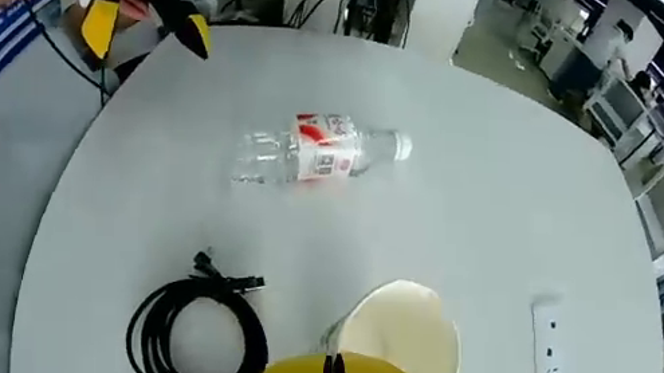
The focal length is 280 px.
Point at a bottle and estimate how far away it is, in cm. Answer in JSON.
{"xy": [322, 146], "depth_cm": 23.0}
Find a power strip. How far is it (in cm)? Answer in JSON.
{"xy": [549, 332], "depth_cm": 23.2}
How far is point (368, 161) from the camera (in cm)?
25.7
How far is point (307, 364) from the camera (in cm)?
9.9
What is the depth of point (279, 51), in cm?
37.7
